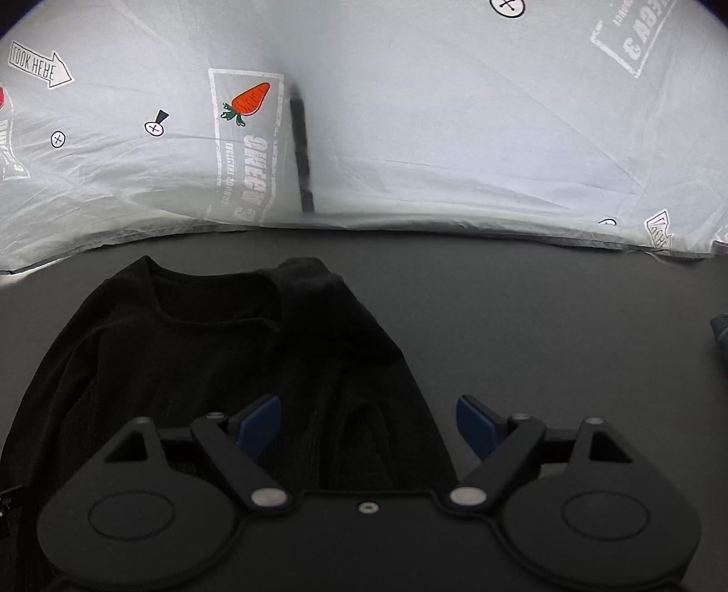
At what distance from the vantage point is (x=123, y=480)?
4.9cm

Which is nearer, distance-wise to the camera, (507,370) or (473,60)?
(473,60)

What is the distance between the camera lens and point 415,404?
22.4 cm

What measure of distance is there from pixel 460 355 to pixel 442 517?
24.7 centimetres

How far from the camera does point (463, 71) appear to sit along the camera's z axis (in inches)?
8.37

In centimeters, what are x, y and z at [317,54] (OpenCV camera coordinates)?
(-4.3, -20.7, 20.7)

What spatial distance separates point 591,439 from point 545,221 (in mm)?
359

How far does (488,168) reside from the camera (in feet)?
0.981

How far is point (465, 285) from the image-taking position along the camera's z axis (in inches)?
13.42

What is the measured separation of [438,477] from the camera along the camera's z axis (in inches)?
7.94

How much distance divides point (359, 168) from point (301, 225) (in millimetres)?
106

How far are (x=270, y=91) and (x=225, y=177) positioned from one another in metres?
0.122

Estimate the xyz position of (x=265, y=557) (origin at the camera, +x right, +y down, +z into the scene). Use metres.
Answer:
(-0.016, 0.037, 0.040)

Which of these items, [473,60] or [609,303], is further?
[609,303]

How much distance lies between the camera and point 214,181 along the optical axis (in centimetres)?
32.8

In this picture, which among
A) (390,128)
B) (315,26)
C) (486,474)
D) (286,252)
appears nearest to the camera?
(486,474)

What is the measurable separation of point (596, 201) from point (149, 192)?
1.789 feet

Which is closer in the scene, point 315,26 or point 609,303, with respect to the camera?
point 315,26

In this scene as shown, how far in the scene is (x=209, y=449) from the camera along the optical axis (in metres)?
0.070

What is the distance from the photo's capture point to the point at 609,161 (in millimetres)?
269

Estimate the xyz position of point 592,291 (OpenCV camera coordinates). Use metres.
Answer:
(0.268, -0.029, 0.346)

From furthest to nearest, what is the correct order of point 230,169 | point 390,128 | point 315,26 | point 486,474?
1. point 230,169
2. point 390,128
3. point 315,26
4. point 486,474

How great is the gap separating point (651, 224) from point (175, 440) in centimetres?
54.7
